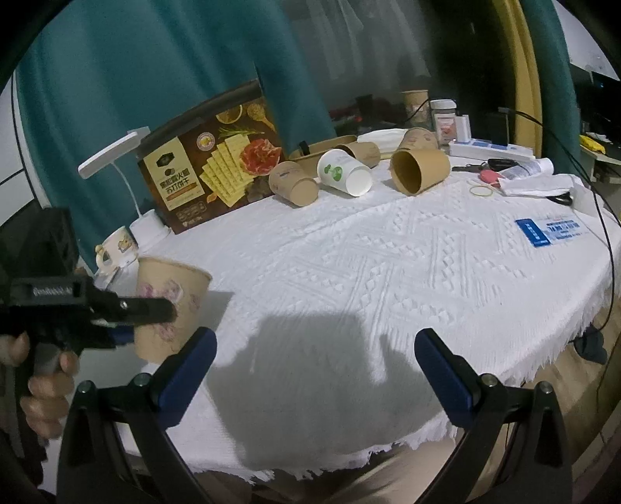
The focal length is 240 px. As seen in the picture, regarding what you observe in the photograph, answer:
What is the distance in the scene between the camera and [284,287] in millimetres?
260

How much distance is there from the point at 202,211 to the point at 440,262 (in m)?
0.503

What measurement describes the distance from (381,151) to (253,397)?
0.489m

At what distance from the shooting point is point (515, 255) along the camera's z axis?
181 millimetres

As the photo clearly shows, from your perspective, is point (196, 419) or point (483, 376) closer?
point (483, 376)

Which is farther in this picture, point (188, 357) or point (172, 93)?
point (172, 93)

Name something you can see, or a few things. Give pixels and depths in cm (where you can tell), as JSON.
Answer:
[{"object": "rubber band", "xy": [481, 189]}, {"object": "mug", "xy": [117, 247], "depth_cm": 49.3}, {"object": "blue card", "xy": [551, 230]}, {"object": "cracker box", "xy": [210, 170], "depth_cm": 45.9}, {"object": "white desk lamp", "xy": [113, 154]}]

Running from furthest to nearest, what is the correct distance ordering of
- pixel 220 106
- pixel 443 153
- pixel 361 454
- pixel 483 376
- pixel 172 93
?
1. pixel 172 93
2. pixel 220 106
3. pixel 443 153
4. pixel 361 454
5. pixel 483 376

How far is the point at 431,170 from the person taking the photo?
0.964ft

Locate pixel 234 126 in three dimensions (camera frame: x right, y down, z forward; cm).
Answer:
(-16.3, -27.4, 41.3)

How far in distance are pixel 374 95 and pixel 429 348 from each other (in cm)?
106.4

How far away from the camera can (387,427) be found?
122 mm

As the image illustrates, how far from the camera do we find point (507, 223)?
0.709 ft

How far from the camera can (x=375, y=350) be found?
0.170 m

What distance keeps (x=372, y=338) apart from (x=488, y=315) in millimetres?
101

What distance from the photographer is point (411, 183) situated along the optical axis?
0.338 m

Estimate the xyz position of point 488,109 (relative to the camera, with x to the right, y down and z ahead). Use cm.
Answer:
(70.1, -60.7, 61.5)

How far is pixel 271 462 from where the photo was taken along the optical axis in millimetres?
119
